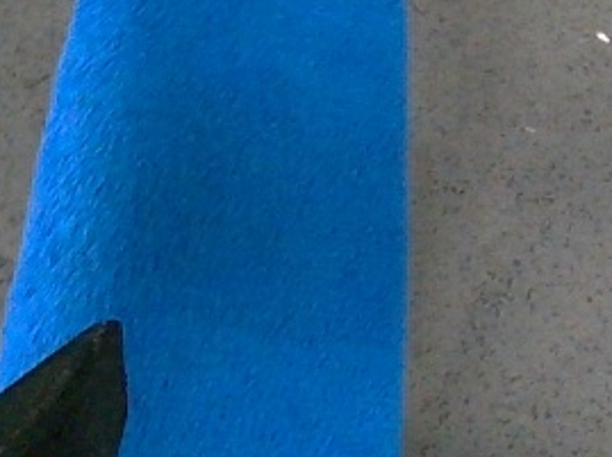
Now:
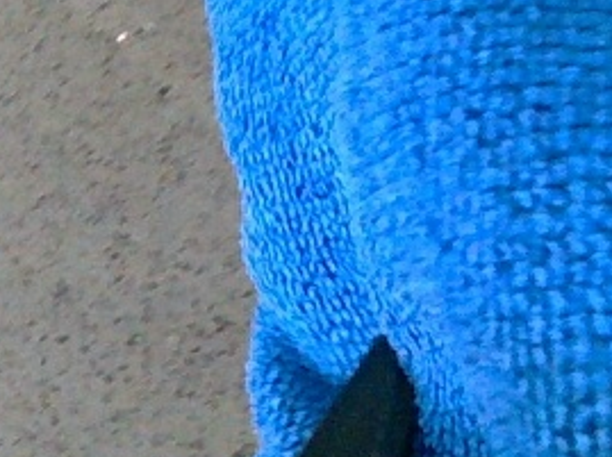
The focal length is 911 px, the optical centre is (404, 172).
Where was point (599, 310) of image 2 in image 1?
moved
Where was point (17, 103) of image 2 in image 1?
out of view
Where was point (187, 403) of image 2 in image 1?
out of view
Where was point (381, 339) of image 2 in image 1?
on the gripper
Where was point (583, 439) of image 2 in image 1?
moved
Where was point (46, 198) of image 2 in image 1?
out of view
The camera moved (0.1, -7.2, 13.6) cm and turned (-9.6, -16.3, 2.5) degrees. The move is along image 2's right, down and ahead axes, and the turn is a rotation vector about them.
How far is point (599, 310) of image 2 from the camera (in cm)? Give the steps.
Same point in image 1: it moved, so can't triangulate
Depth by eye ≈ 6.5 cm
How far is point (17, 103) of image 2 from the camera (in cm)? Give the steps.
Same point in image 1: out of view, so can't triangulate
Depth by eye ≈ 31.0 cm
